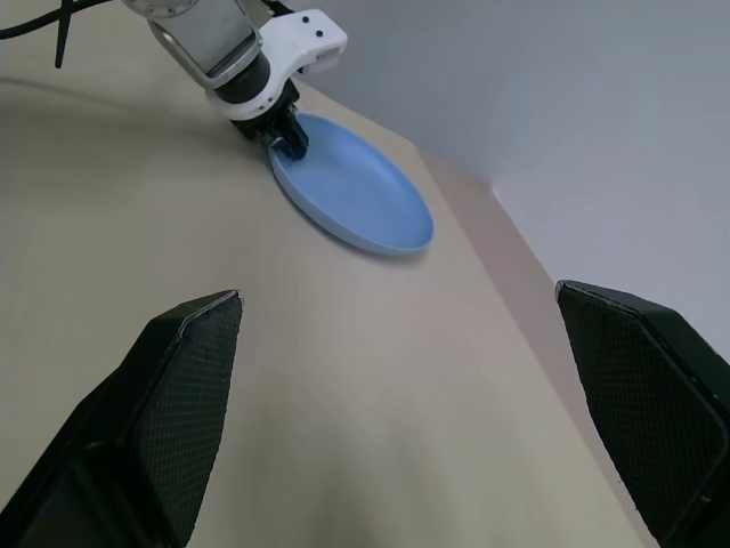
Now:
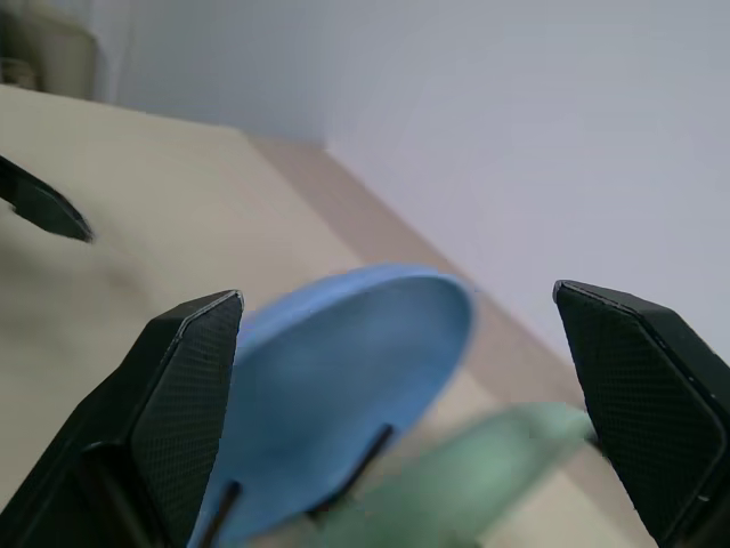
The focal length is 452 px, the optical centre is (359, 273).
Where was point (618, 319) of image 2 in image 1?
on the gripper
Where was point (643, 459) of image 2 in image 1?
on the gripper
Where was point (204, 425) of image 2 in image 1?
on the gripper
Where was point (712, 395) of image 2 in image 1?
on the gripper
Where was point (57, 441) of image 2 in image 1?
on the gripper
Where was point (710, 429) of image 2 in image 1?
on the gripper
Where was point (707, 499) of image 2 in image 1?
on the gripper
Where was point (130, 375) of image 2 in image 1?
on the gripper
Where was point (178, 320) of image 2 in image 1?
on the gripper
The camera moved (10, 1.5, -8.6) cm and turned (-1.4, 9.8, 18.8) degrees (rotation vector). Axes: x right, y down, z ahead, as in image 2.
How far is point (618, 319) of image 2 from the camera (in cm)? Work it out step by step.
In image 1: it moves with the camera, so can't triangulate
Estimated depth ≈ 7.6 cm
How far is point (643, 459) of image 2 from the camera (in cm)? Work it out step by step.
In image 1: it moves with the camera, so can't triangulate
Estimated depth ≈ 7.1 cm
